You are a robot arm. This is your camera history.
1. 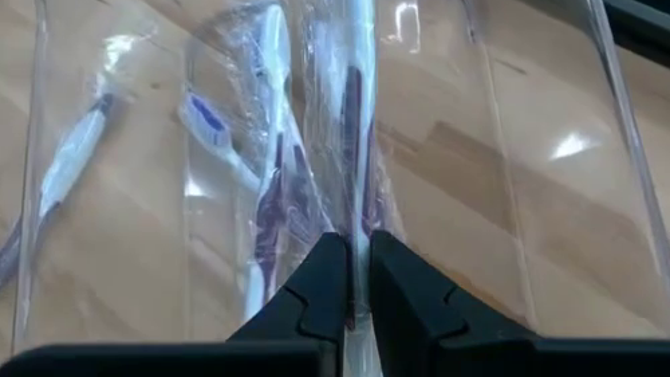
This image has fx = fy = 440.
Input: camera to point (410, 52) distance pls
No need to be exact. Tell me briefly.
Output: Looks like 20 centimeters.
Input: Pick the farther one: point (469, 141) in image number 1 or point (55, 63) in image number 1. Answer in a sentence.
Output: Point (55, 63) in image number 1 is the farther one.
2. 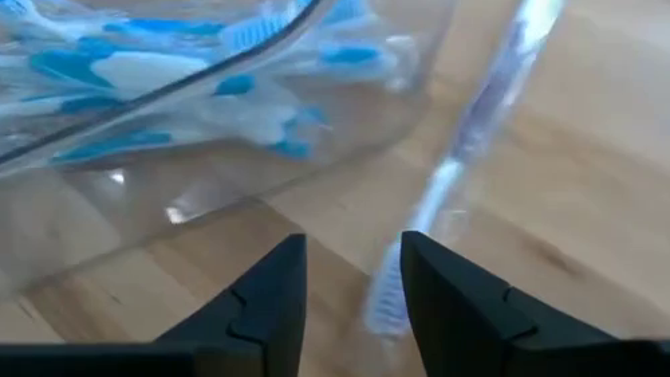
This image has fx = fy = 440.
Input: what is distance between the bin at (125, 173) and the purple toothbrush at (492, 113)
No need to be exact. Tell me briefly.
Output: Looks like 15 centimeters.
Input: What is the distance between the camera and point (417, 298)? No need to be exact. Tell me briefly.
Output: Approximately 9 centimeters.
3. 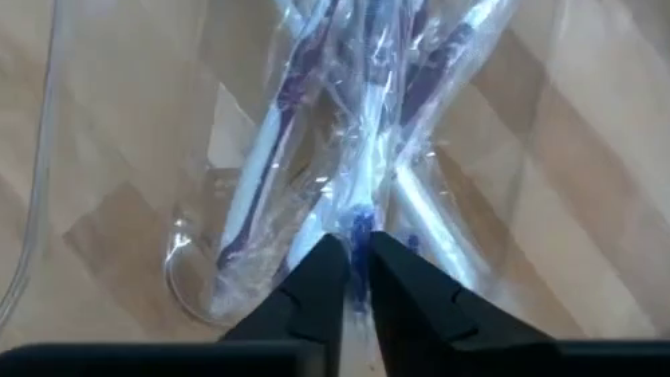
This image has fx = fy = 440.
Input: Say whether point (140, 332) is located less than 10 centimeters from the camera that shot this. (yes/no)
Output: no
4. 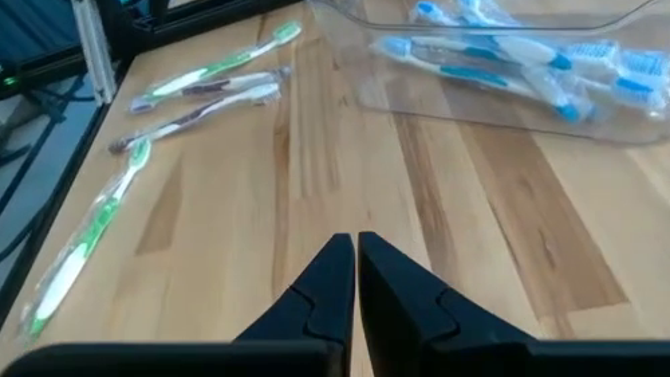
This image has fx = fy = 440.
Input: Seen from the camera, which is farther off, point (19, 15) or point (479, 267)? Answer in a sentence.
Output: Point (19, 15) is further away.
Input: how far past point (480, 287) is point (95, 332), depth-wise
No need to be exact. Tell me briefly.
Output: Something like 5 centimeters.
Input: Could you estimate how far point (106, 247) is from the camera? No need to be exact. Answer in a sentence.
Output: The depth is 34 centimeters.
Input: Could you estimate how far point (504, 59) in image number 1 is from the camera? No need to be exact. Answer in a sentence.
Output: That's 19 centimeters.
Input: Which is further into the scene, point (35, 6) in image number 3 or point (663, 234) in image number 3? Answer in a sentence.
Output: Point (663, 234) in image number 3 is farther.
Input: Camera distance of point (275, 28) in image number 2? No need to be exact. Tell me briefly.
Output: 16 centimeters from the camera.
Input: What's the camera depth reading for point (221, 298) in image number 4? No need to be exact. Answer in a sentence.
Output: That's 28 centimeters.
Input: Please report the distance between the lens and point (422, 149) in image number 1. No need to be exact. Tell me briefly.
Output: Roughly 19 centimeters.
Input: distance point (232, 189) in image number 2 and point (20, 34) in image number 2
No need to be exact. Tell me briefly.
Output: Estimated: 12 centimeters.
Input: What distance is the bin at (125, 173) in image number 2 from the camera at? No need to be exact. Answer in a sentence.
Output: The camera is 18 centimeters from the bin at (125, 173) in image number 2.
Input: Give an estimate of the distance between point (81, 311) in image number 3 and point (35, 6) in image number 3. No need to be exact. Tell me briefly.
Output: Approximately 13 centimeters.
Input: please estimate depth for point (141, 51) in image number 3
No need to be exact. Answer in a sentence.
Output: I'd estimate 17 centimeters.
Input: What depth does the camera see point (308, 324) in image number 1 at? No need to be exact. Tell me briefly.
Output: Looks like 6 centimeters.
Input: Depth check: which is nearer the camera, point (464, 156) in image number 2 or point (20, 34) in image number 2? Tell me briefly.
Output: Should be point (464, 156) in image number 2.
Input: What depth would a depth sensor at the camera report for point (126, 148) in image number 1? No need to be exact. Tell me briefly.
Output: Roughly 22 centimeters from the viewpoint.
